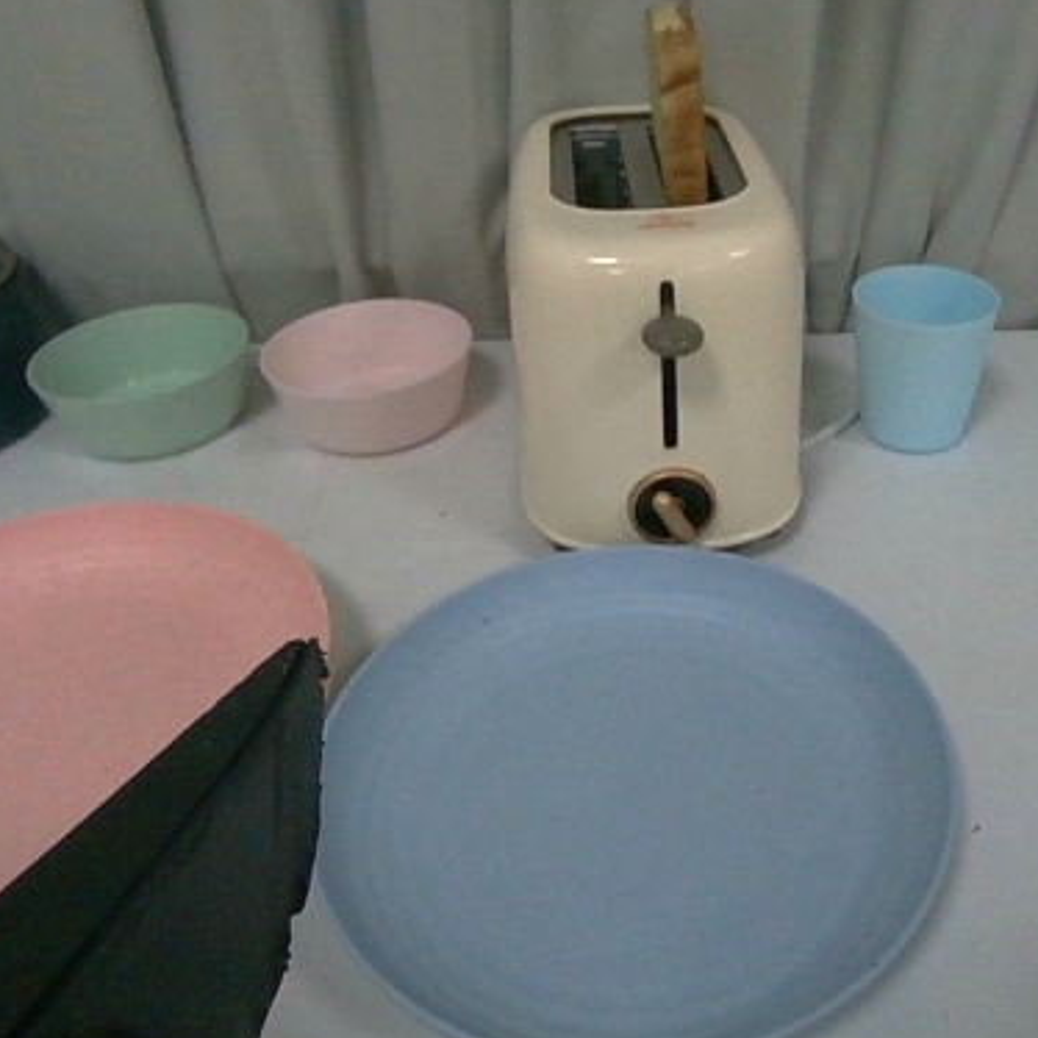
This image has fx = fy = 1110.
In reality, the cream toaster is 13 centimetres wide.
Weighing the cream toaster against the green bowl for camera distance, the nearer is the cream toaster.
Judging from the image, the cream toaster is about 19 centimetres long.
